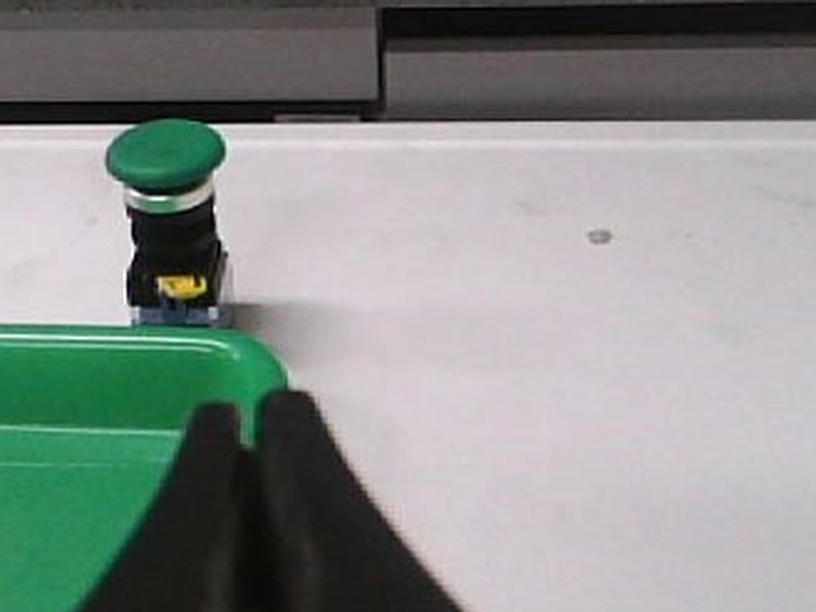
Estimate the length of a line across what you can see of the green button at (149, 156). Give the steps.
Real size ≈ 3.7 cm
Endpoints: (107, 156), (224, 156)
Size in pixels = 224 - 107 = 117 px
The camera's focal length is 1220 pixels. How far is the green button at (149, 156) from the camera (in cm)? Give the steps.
Distance from the camera = focal length * real size / size in pixels = 1220 * 3.7 / 117 = 38.6 cm
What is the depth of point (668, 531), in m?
0.336
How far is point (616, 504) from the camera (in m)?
0.346
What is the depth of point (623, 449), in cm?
36.5
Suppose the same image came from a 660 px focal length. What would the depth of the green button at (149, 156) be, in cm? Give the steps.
Distance from the camera = focal length * real size / size in pixels = 660 * 3.7 / 117 = 20.9 cm
